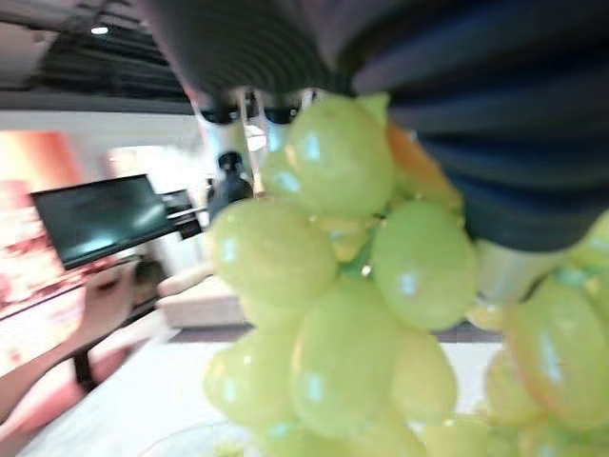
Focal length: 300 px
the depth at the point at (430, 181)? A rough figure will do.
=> Close to 83 millimetres.
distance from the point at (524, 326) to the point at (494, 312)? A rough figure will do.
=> Around 10 millimetres.
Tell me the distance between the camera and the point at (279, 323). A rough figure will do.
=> It's roughly 83 millimetres from the lens.
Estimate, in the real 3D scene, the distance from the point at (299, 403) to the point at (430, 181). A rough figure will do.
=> Somewhere around 67 millimetres.
